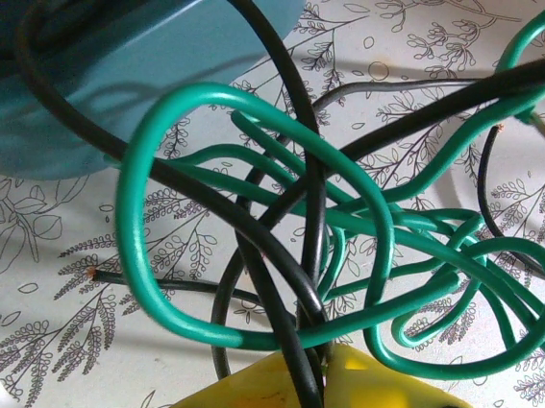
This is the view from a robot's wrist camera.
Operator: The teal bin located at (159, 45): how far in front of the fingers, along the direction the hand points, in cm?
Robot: 2.3 centimetres along the approach axis.
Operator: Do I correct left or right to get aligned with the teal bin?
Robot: From what I can see, left.
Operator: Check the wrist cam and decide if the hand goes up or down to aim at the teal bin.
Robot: That's a move up.
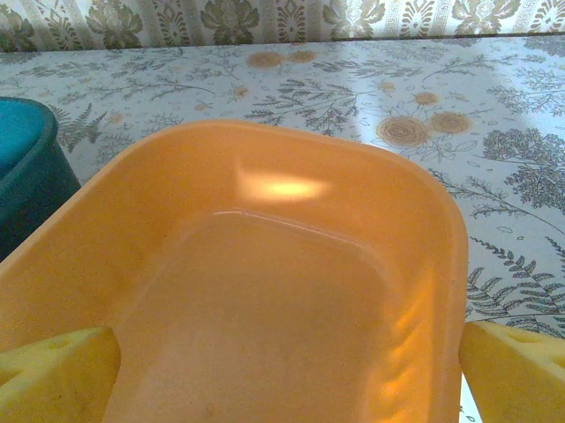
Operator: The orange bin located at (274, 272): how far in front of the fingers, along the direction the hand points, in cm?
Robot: 9.0 centimetres along the approach axis.
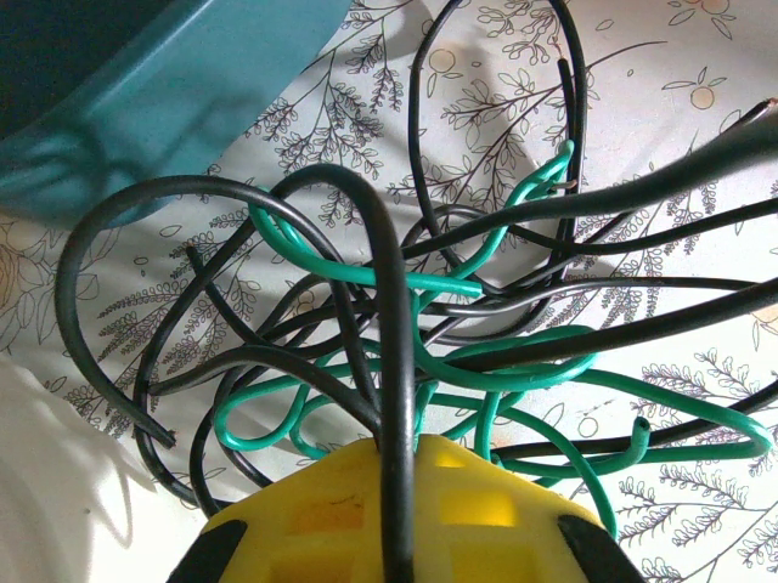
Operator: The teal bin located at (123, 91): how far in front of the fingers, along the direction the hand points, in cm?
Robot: 3.5 centimetres along the approach axis.
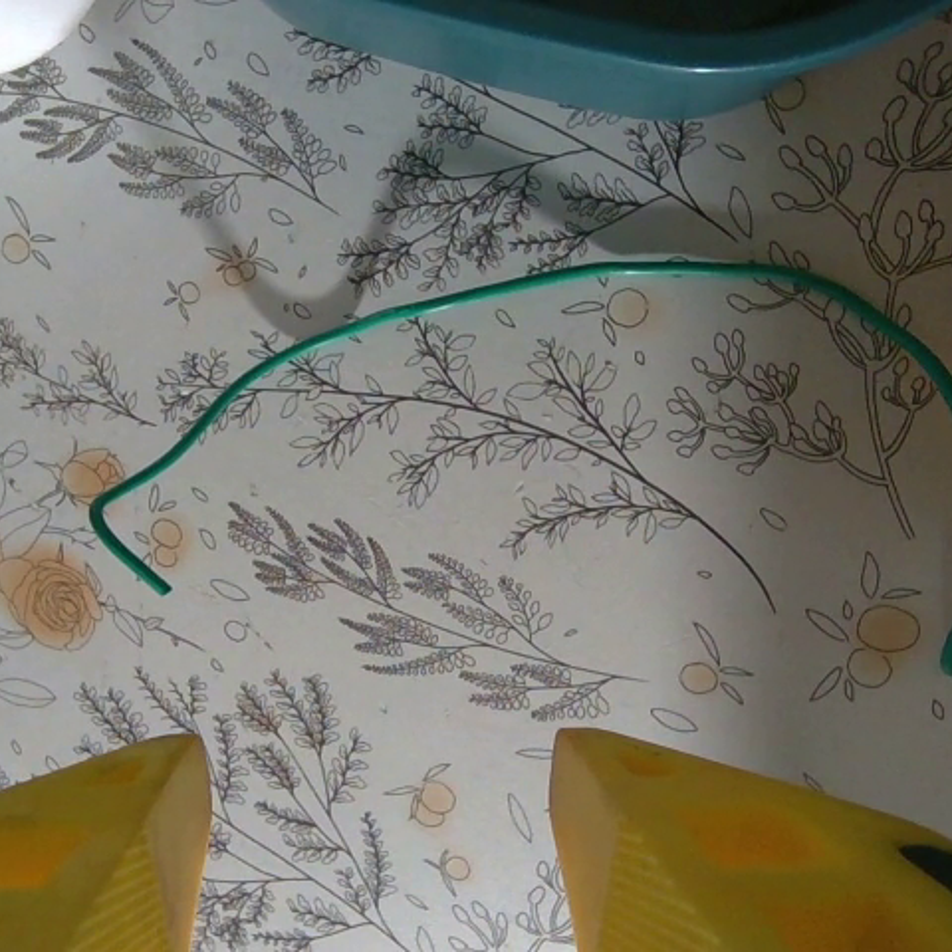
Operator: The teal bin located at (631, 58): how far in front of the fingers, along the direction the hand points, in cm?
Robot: 5.7 centimetres along the approach axis.
